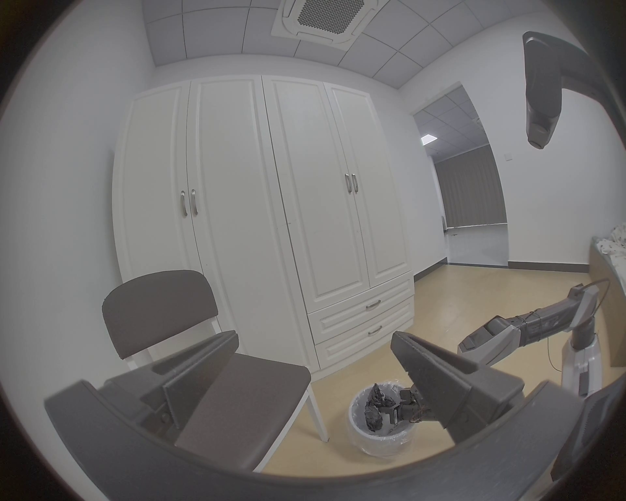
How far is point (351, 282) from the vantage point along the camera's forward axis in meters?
0.891

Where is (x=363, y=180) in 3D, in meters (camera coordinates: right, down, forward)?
(0.291, -0.409, 0.913)

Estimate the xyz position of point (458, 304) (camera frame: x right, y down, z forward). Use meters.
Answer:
(1.278, 0.465, 1.162)

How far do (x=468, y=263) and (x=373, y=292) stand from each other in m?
2.165

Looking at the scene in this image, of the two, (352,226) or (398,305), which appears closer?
(352,226)

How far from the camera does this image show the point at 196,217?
60.6 centimetres

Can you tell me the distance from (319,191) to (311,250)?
29.1cm

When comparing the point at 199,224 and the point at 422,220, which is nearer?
the point at 199,224

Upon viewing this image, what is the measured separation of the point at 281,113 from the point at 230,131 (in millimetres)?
284

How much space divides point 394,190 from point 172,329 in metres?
1.320

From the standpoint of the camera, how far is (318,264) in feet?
2.674

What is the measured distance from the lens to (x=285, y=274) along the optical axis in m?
0.754

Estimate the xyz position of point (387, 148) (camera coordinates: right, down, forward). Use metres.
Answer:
(0.508, -0.706, 0.993)

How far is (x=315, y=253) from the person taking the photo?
80.9 cm

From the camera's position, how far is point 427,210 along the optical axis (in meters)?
2.013

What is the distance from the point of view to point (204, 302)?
53.5 cm

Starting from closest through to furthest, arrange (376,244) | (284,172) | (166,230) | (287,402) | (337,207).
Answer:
(287,402)
(166,230)
(284,172)
(337,207)
(376,244)

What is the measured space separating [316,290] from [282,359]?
1.289 feet

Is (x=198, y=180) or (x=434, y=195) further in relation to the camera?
(x=434, y=195)

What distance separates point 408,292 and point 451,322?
0.447 metres

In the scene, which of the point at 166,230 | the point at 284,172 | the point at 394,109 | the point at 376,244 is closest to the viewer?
the point at 166,230

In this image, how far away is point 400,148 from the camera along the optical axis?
183.4 cm

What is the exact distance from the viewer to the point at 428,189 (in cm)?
204.2
